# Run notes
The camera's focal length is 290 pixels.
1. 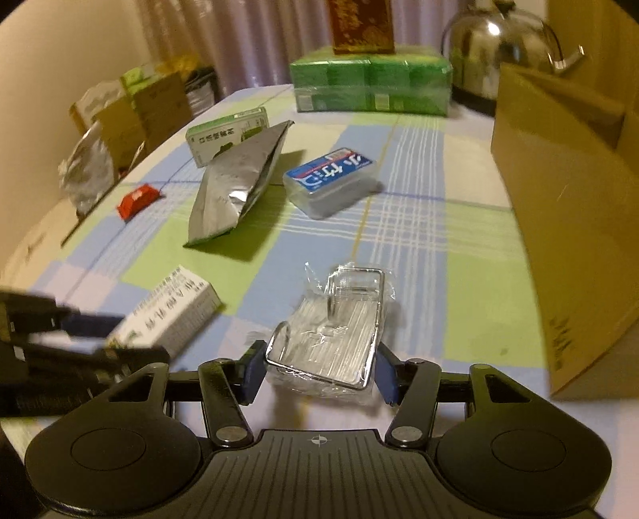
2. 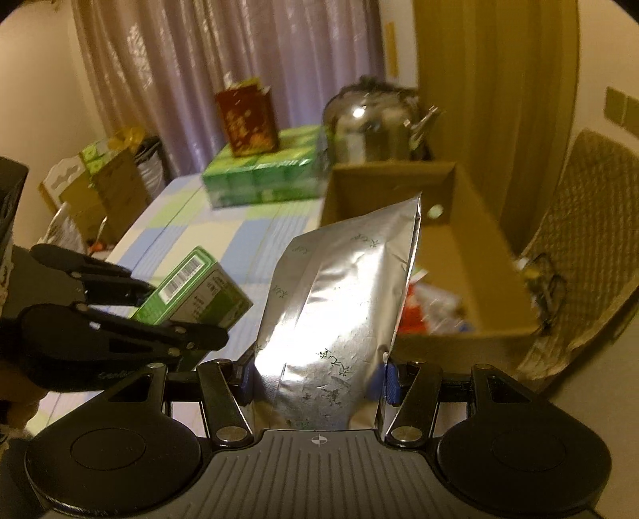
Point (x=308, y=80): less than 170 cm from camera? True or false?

True.

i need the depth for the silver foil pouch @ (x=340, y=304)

The silver foil pouch @ (x=340, y=304) sits about 10.8 cm away.

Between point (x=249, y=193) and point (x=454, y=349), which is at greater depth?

The farther one is point (x=249, y=193).

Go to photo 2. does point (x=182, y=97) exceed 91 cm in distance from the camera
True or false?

True.

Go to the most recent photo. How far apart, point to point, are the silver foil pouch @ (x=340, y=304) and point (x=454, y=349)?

The distance is about 15.8 cm.

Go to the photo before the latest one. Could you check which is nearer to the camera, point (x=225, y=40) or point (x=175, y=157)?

Point (x=175, y=157) is nearer the lens.

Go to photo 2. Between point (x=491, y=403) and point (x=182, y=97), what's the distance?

Just about 177.7 cm.

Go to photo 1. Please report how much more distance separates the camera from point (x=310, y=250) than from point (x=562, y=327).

Just about 10.6 cm.

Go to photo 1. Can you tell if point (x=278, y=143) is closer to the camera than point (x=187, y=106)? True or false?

True.

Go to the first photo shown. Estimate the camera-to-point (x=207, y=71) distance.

That's 119.7 cm.

